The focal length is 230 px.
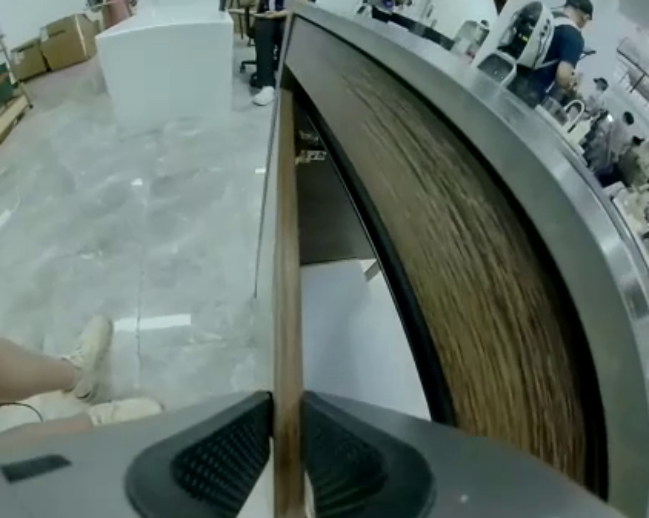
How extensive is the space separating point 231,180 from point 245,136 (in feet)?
1.343

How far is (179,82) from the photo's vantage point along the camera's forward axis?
102.2 centimetres

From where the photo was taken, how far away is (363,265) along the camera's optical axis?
72.1 centimetres

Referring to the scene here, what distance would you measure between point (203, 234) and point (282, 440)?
2.999 ft

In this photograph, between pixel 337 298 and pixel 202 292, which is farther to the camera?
pixel 202 292

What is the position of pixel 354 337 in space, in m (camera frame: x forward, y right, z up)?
(0.596, 0.083, -0.206)

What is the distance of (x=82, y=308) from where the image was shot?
55.9 centimetres

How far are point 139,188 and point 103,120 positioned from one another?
895 mm

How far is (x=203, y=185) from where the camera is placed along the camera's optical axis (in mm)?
981

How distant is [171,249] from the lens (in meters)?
0.782

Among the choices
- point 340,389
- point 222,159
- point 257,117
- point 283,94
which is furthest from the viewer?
point 257,117

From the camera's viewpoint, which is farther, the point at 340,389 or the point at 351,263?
the point at 351,263

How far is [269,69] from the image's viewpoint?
1446 millimetres

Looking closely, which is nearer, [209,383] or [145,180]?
[209,383]

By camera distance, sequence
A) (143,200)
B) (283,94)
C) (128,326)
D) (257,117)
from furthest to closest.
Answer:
(257,117) → (143,200) → (128,326) → (283,94)

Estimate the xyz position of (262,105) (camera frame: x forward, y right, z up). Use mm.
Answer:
(1500, -416, 1126)

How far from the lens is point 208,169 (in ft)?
3.411

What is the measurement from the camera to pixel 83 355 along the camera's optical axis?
18.55 inches

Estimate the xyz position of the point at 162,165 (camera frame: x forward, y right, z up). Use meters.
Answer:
(0.979, -0.805, 0.500)

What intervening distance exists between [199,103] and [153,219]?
88.1 cm

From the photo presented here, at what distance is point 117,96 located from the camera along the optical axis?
2.946 ft

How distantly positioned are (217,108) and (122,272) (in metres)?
1.179

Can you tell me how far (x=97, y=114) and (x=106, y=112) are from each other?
0.081 metres
